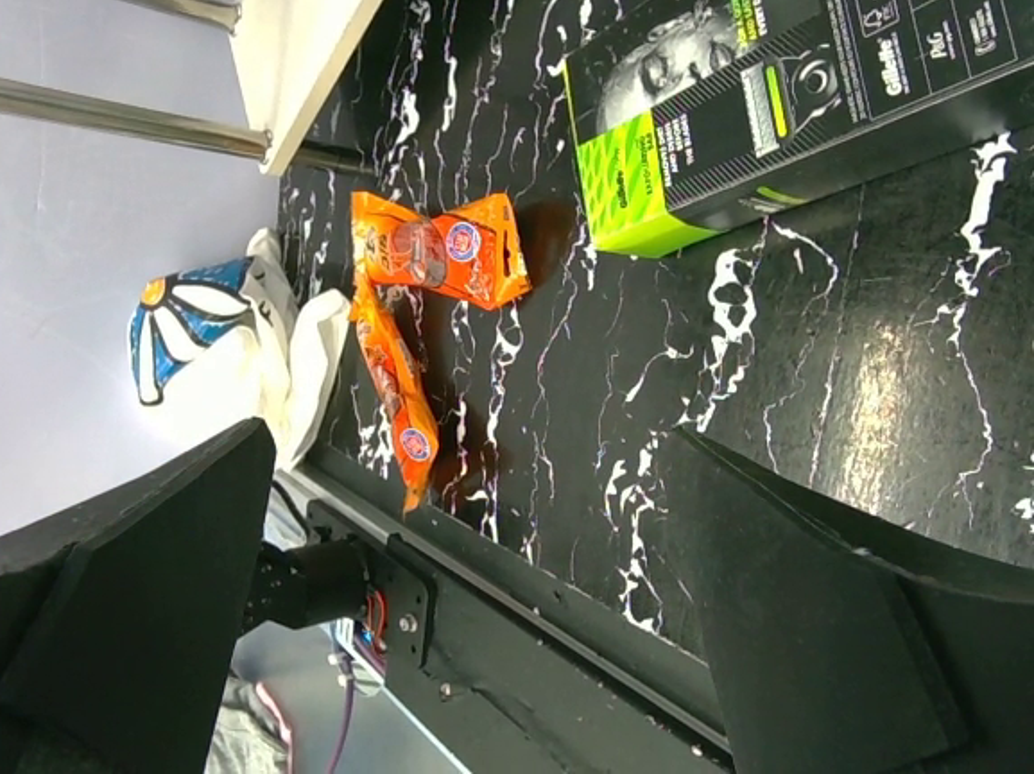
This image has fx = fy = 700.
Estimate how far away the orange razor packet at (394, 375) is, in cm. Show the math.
Real size: about 16.4 cm
Endpoints: (370, 283), (426, 490)
Size in the image = sqrt((426 - 370)^2 + (490 - 283)^2) = 214 px
Depth = focal length * real size / size in the image = 700 * 16.4 / 214 = 53.6 cm
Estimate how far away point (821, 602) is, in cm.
8.1
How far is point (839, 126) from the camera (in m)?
0.242
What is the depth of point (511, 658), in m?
0.450
